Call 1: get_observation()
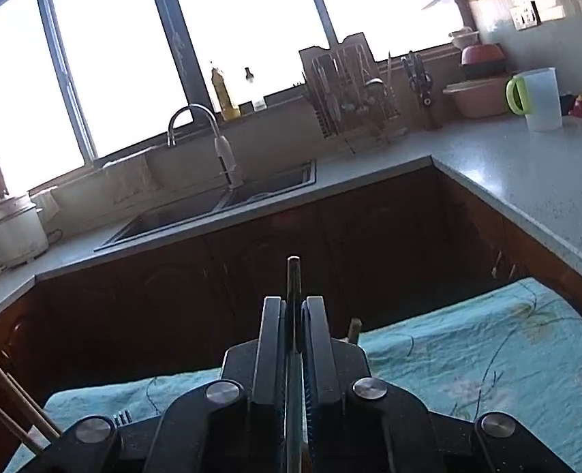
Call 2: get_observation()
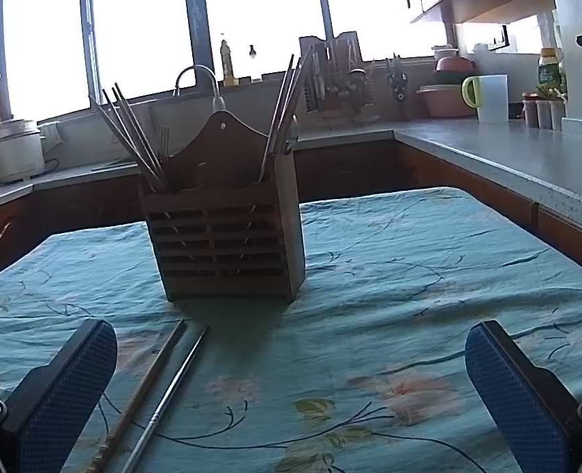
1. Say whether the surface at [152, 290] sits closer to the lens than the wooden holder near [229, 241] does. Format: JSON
{"estimate": false}
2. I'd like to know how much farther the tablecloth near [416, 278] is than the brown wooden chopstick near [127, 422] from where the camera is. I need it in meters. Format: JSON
{"estimate_m": 0.15}
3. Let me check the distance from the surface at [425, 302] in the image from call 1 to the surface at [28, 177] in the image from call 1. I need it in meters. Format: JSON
{"estimate_m": 2.07}
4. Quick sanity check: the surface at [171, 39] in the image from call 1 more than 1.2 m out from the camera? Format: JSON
{"estimate": true}
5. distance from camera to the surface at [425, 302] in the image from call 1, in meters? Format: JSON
{"estimate_m": 1.27}
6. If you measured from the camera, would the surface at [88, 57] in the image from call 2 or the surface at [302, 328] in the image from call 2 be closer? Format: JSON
{"estimate": "surface at [302, 328] in the image from call 2"}
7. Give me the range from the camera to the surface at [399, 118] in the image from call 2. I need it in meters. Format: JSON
{"estimate_m": 1.71}
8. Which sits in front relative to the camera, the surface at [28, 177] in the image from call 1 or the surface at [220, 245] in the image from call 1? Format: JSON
{"estimate": "surface at [220, 245] in the image from call 1"}
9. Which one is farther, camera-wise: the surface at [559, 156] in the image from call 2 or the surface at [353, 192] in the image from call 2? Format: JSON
{"estimate": "surface at [353, 192] in the image from call 2"}
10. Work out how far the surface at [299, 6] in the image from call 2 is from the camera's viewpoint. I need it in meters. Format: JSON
{"estimate_m": 1.90}
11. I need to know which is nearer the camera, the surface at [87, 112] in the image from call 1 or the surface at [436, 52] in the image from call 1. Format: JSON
{"estimate": "surface at [436, 52] in the image from call 1"}
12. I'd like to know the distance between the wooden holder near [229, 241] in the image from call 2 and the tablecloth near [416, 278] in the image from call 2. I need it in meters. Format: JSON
{"estimate_m": 0.18}
